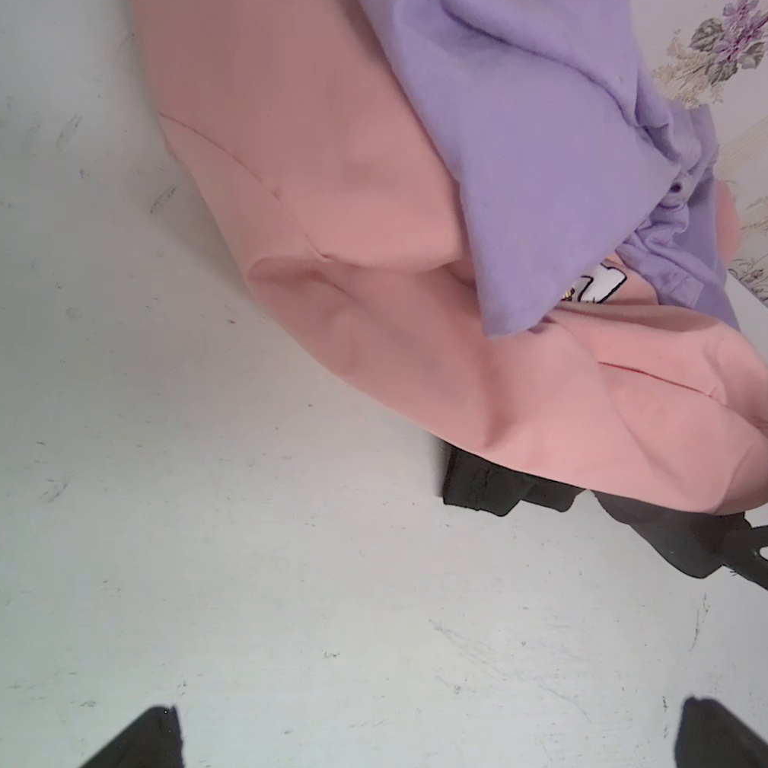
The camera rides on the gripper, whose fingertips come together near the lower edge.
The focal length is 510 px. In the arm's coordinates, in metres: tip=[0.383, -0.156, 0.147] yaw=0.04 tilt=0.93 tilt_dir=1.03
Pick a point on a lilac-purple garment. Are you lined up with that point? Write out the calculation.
Lilac-purple garment: pixel (562, 143)
Where the gripper would land, going straight down: (217, 662)
Gap right in the image ≈ 0.073 m
Gap up in the image ≈ 0.175 m
Image right, in the arm's axes = (cos(yaw), sin(yaw)) = (cos(0.04), sin(0.04)) = (0.999, 0.040)
Image up, in the arm's axes = (-sin(yaw), cos(yaw)) = (-0.040, 0.999)
Move = gap right × image right + gap up × image up = 0.073 × (0.999, 0.040) + 0.175 × (-0.040, 0.999) = (0.066, 0.178) m
Goal = tip + move = (0.383, -0.156) + (0.066, 0.178) = (0.449, 0.022) m
Distance to move = √(0.066² + 0.178²) = 0.190 m
Lined up (within 0.02 m)? 0.190 ≥ 0.02, so no
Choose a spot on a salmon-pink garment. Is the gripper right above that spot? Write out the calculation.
Salmon-pink garment: pixel (629, 399)
Where the gripper would land, going straight down: (217, 662)
Gap right in the image ≈ 0.134 m
Gap up in the image ≈ 0.099 m
Image right, in the arm's axes = (cos(yaw), sin(yaw)) = (cos(0.04), sin(0.04)) = (0.999, 0.040)
Image up, in the arm's axes = (-sin(yaw), cos(yaw)) = (-0.040, 0.999)
Move = gap right × image right + gap up × image up = 0.134 × (0.999, 0.040) + 0.099 × (-0.040, 0.999) = (0.130, 0.104) m
Goal = tip + move = (0.383, -0.156) + (0.130, 0.104) = (0.513, -0.052) m
Distance to move = √(0.130² + 0.104²) = 0.166 m
Lined up (within 0.02 m)? 0.166 ≥ 0.02, so no
